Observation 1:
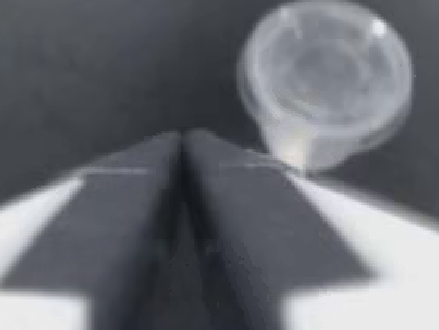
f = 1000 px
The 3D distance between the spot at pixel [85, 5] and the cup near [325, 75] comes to 3.4 in.
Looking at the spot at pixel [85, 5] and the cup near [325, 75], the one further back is the spot at pixel [85, 5].
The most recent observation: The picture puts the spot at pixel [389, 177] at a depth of 11.0 in.
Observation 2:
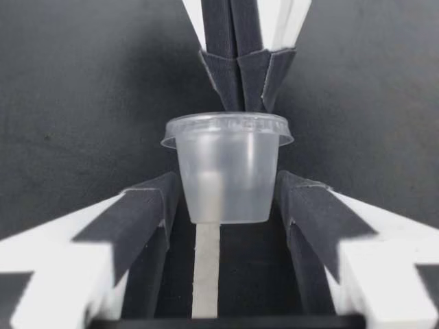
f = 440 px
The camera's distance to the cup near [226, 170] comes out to 4.4 in.
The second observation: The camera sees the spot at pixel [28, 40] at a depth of 7.4 in.
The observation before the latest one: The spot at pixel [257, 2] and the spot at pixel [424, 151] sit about 2.7 in from each other.
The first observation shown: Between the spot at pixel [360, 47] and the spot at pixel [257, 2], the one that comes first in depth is the spot at pixel [360, 47].
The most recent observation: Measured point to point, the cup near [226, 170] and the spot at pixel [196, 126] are 0.5 in apart.
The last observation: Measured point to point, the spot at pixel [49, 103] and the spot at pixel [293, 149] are 3.9 in apart.
